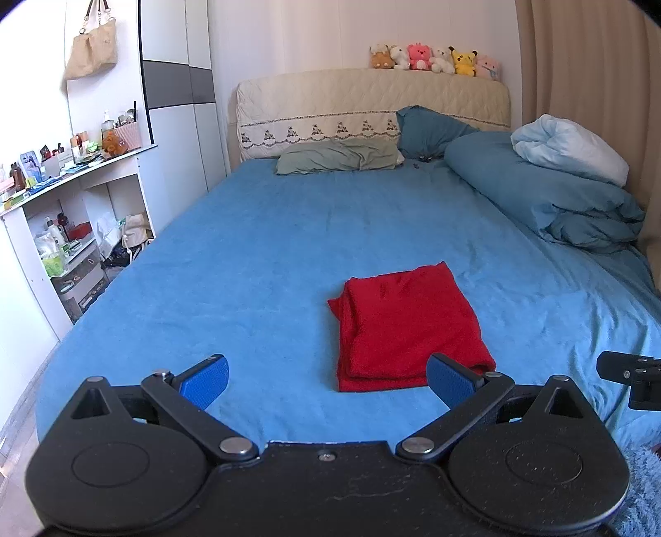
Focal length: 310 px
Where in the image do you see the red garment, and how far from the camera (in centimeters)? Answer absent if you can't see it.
406,326, 47 centimetres

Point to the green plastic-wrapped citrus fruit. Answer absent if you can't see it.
absent

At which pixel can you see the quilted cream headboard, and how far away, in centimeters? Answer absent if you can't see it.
371,110, 162 centimetres

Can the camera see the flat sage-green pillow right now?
yes

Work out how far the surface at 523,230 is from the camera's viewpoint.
76 centimetres

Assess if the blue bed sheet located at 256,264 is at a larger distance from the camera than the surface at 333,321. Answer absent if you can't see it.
yes

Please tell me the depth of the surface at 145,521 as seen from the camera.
3 centimetres

